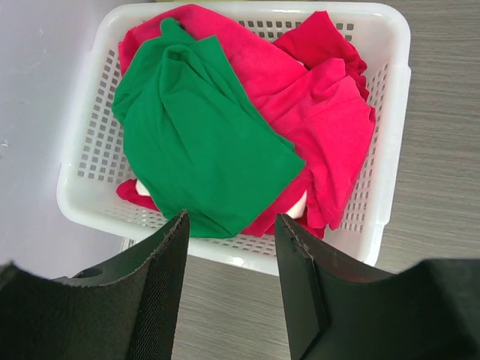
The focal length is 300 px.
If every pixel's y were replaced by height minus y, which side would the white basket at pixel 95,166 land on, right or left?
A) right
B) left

B

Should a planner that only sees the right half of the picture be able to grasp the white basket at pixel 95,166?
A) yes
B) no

B

